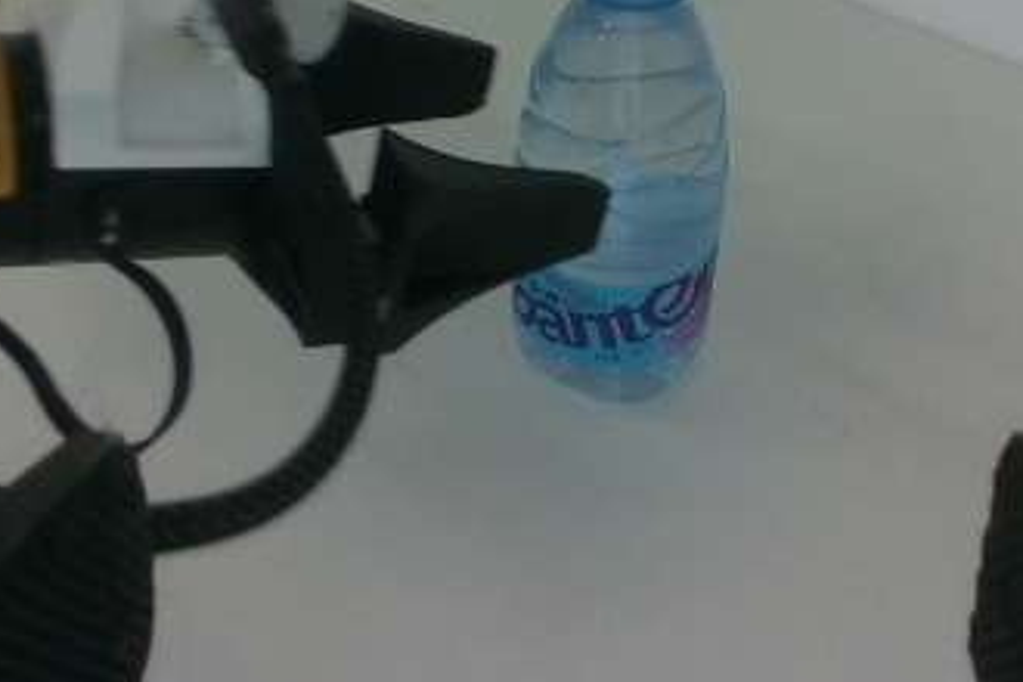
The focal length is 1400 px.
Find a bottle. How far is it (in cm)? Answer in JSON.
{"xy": [624, 110], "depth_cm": 36.3}
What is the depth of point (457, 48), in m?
0.409
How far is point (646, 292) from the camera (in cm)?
39.4
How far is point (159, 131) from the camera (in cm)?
29.5
